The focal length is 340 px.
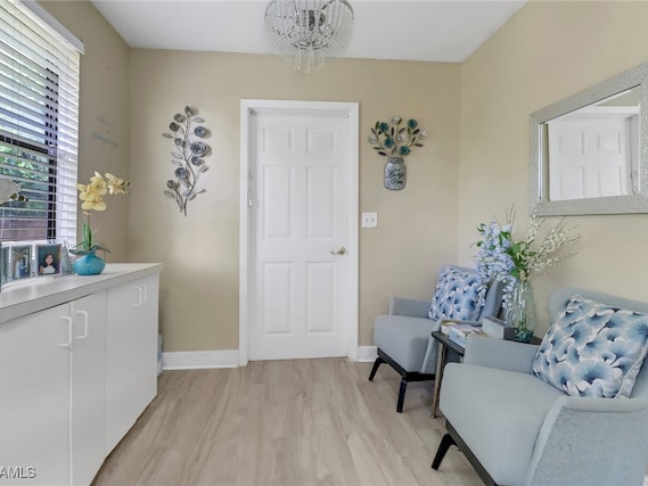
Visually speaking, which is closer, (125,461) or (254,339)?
(125,461)

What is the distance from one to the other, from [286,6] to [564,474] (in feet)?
7.03

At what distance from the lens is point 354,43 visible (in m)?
2.60

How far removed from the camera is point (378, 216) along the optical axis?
2.87 meters

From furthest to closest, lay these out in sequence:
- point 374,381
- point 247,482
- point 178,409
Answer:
point 374,381, point 178,409, point 247,482

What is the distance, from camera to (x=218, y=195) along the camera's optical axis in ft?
8.92

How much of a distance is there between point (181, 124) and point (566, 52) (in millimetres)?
2539

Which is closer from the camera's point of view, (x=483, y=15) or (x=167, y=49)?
(x=483, y=15)

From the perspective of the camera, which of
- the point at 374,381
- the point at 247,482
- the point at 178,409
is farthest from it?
the point at 374,381

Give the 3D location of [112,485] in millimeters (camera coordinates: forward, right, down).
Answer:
(1465, -905, 1036)

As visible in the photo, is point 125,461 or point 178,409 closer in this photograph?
point 125,461

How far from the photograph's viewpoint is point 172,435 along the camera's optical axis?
5.95ft

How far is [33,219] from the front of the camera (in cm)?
168

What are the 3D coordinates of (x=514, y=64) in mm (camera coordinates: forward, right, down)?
(2245, 1232, -1159)

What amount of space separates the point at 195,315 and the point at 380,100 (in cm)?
230

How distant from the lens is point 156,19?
230 centimetres

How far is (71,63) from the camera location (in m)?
1.92

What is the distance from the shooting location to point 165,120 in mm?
2675

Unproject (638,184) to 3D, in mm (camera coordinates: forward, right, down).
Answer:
(1424, 1288, -238)

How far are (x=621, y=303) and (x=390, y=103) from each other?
211 cm

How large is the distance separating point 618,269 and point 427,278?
148cm

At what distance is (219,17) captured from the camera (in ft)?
7.44

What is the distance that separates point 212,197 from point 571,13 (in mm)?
2485
